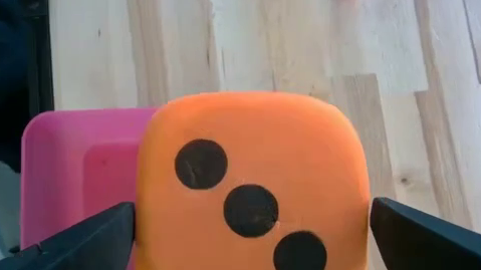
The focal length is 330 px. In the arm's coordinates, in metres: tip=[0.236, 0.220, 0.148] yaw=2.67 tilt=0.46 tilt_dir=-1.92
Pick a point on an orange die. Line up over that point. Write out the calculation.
Orange die: at (250, 217)
Going straight down, the gripper lands at: (262, 217)
Error right in the image: about -0.004 m
Error up in the image: about 0.000 m
Image right, in the arm's axes = (cos(yaw), sin(yaw)) = (cos(2.67), sin(2.67)) = (-0.891, 0.454)
Image up, in the arm's axes = (-sin(yaw), cos(yaw)) = (-0.454, -0.891)
Move = error right * image right + error up * image up = -0.004 * (-0.891, 0.454) + 0.000 * (-0.454, -0.891) = (0.004, -0.002) m
Goal = tip + move = (0.236, 0.220) + (0.004, -0.002) = (0.240, 0.218) m
Length of the move = sqrt(0.004^2 + (-0.002)^2) = 0.004 m
Lined up before the move (within 0.02 m)? 0.004 < 0.02, so yes
